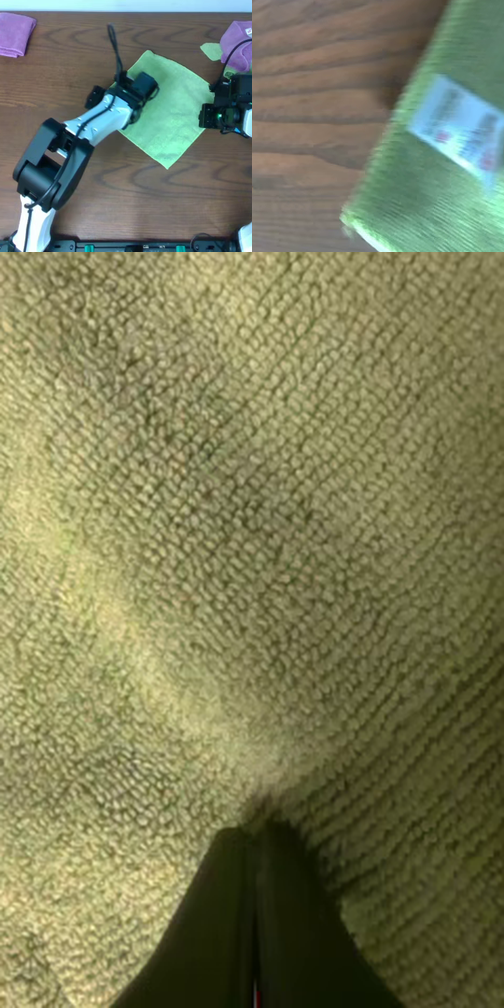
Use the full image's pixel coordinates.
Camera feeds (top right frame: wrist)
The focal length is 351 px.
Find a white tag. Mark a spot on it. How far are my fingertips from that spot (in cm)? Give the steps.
Where the fingertips would meet: pixel (382, 220), depth ≈ 9.5 cm
White tag: pixel (461, 126), depth ≈ 11.7 cm
Forward = object depth - fingertip depth = 11.7 - 9.5 = 2.2 cm
Right of the fingertips ≈ 2.6 cm
Down from the fingertips ≈ -2.4 cm
Straight-line distance = √(forward² + right² + down²) = √(2.2² + 2.6² + (-2.4)²) = 4.2 cm
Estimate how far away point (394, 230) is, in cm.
11.9
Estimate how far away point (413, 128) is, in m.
0.121
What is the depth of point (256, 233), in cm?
19.0
